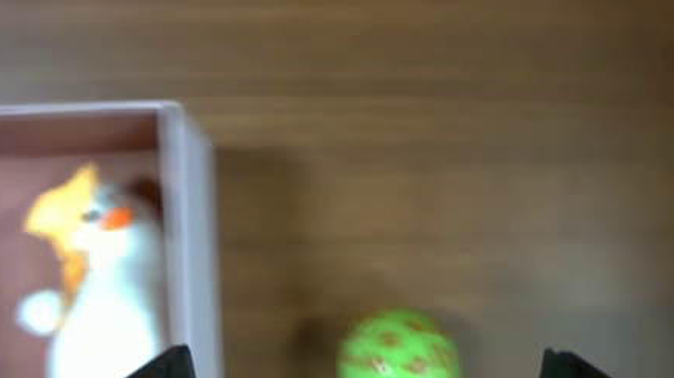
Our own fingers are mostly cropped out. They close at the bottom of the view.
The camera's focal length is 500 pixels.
how far left-right is the white duck at (110, 337) relative to the hand
Reply in plain English.
=> Roughly 12.8 cm to the left for the white duck at (110, 337).
how far left-right is the green ball at (400, 360) relative to the hand
Reply in plain English.
=> Roughly 1.0 cm to the right for the green ball at (400, 360).
From the tips of the fingers, how far forward along the approach axis is the white duck at (110, 337)? Tell me briefly.
=> Something like 11.1 cm.
gripper pushed 6 cm where it points... still short of the green ball at (400, 360)?
=> yes
